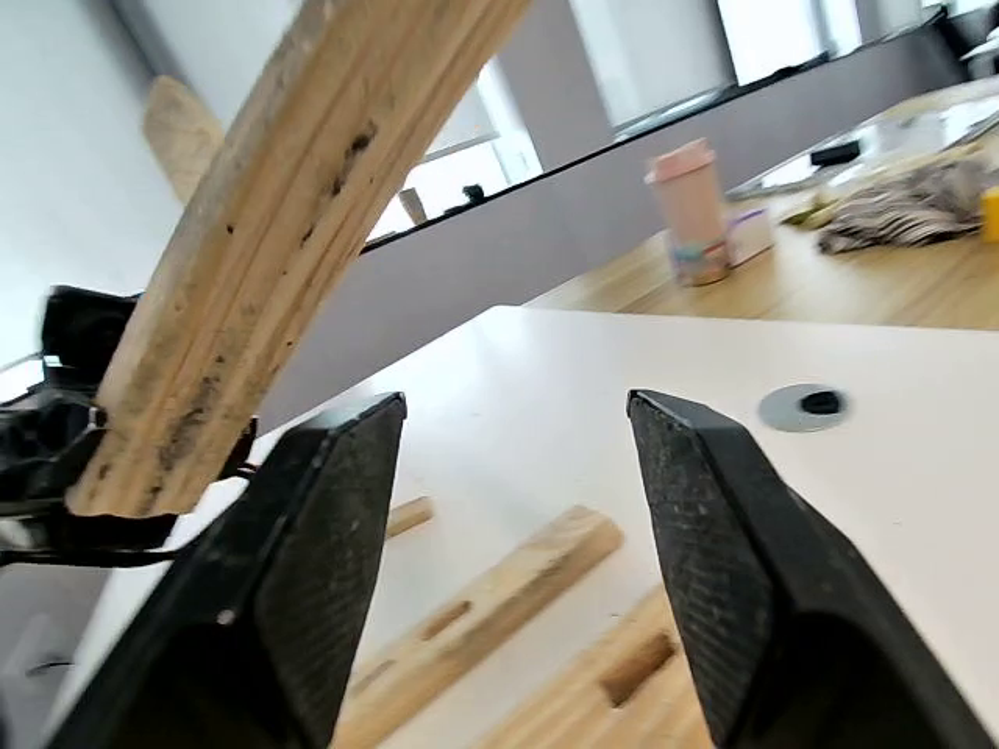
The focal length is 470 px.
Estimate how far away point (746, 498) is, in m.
0.060
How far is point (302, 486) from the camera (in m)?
0.062
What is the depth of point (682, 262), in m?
0.674
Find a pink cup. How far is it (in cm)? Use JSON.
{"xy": [681, 175], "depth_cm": 61.8}
